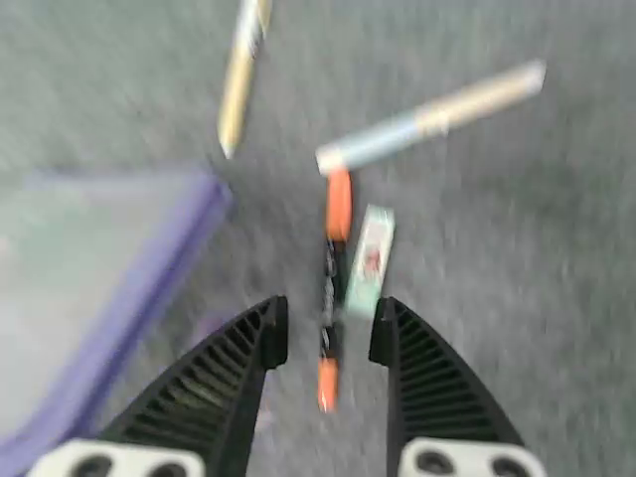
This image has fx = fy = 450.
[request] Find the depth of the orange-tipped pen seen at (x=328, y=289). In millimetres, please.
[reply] 262
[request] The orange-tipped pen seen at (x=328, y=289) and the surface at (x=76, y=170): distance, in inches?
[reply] 7.1
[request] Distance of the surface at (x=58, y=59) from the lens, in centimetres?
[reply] 30.1
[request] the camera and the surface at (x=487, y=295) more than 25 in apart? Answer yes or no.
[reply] No
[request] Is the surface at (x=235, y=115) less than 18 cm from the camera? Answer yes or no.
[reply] No
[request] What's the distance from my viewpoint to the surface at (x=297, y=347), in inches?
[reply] 10.4
